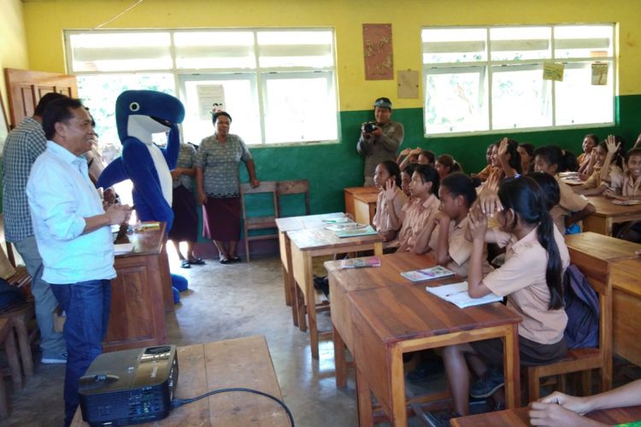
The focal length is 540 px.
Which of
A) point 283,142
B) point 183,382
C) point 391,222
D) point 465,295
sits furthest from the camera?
point 283,142

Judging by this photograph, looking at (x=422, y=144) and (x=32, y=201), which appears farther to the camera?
(x=422, y=144)

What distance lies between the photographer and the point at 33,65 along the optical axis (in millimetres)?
5426

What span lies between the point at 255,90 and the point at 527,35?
343 cm

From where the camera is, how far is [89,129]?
2.29m

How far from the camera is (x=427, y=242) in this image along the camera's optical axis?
9.40 ft

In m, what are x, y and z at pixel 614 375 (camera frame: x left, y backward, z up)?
(-1.38, -2.53, -0.76)

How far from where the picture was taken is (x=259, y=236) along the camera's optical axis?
5984 millimetres

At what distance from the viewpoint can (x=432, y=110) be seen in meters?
6.53

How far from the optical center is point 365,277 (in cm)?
236

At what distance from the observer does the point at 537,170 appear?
11.7ft

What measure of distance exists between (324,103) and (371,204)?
174 cm

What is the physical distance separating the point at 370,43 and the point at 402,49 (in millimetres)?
389

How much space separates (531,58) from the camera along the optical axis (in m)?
6.68

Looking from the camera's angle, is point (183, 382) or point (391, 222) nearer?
point (183, 382)

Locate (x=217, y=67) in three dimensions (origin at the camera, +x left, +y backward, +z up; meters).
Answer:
(1.12, -5.87, 1.59)

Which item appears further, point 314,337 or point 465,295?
point 314,337

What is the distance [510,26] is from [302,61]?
2611 mm

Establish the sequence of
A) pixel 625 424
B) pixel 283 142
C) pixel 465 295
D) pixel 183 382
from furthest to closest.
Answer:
1. pixel 283 142
2. pixel 465 295
3. pixel 183 382
4. pixel 625 424

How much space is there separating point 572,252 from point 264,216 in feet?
13.6

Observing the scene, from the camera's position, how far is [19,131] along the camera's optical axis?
3.00 metres

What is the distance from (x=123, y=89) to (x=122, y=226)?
2.87m

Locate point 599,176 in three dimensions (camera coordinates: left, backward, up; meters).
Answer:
(-2.60, -5.02, 0.35)
